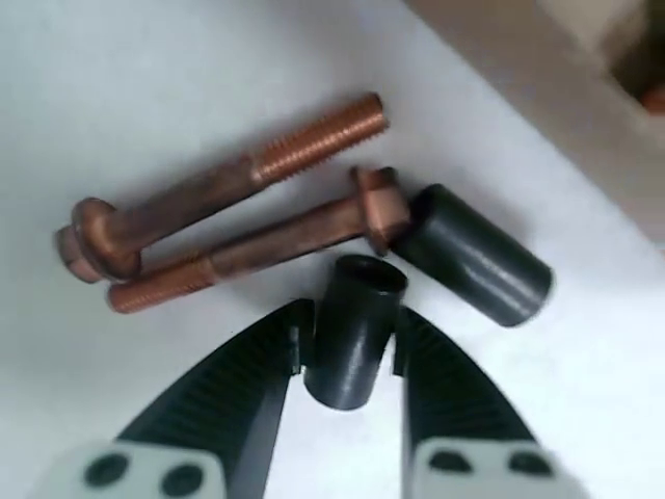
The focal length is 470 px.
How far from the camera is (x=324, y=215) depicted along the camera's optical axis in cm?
10.4

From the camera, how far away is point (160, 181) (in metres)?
0.107

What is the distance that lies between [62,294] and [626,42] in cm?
14.4

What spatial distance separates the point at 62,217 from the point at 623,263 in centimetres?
13.8

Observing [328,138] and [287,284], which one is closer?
[328,138]

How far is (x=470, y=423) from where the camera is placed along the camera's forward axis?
87mm

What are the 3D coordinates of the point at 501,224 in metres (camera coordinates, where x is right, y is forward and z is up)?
(0.039, 0.113, 0.006)

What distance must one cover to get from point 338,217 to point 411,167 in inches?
0.83

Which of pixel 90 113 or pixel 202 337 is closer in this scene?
pixel 90 113

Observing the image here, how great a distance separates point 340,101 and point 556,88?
1.75 inches

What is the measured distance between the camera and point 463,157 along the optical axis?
0.106m

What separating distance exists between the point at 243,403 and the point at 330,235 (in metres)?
0.039

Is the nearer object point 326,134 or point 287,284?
point 326,134

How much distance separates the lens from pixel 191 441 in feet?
0.273

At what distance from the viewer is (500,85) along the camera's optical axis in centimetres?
10.0

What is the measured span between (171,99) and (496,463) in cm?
9.3

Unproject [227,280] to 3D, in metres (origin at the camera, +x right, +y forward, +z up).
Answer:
(-0.027, 0.113, -0.007)

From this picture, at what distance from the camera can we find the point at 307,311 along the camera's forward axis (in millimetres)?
122

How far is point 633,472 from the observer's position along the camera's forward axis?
0.480ft

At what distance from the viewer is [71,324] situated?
0.127m

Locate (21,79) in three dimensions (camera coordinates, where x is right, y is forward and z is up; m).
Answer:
(-0.068, 0.099, 0.036)
